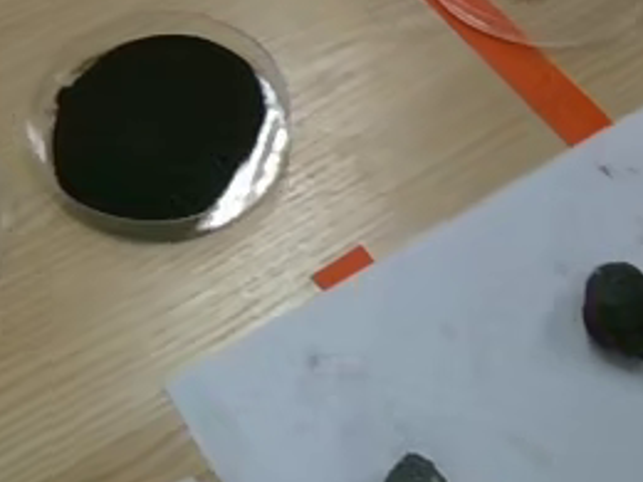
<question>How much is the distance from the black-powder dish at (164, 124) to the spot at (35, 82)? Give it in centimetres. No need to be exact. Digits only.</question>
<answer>5</answer>
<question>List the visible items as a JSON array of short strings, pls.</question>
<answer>["clear dish with black contents", "white sheet", "dark lump at right edge", "dark lump at bottom edge", "long orange-red strip", "short orange-red strip", "partly visible clear round item", "light wood-grain surface"]</answer>
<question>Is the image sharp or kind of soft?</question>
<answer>It's fairly soft and low-res, with fine detail blurred.</answer>
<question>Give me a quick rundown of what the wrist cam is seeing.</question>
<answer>A clear round dish filled with something black sits on a light wood-grain surface, with a white sheet covering the lower right. Two dark lumps are on the sheet, both cut off by the frame edge. Orange-red strips show on the wood, and part of another clear round item is at the top right.</answer>
